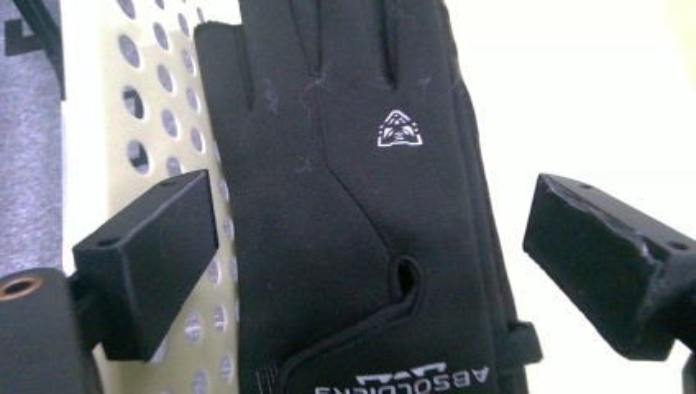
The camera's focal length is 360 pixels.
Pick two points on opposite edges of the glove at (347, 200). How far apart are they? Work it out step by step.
True size ≈ 9.0 cm
Edges: (234, 215), (485, 183)
Apparent size = sqrt((485 - 234)^2 + (215 - 183)^2) = 253 px
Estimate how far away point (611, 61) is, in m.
0.15
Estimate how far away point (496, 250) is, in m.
0.12
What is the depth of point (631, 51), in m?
0.15
